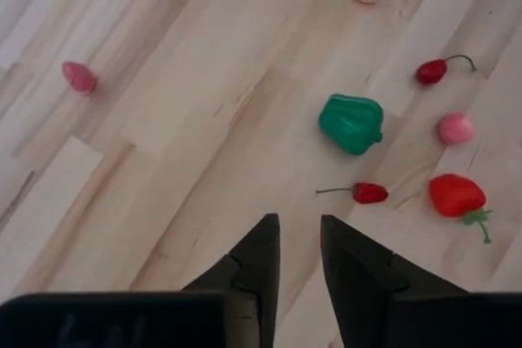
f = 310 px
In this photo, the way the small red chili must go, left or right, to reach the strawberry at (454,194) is right.
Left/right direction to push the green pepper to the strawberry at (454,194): right.
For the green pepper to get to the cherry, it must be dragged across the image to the right.
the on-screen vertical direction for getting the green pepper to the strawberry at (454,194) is down
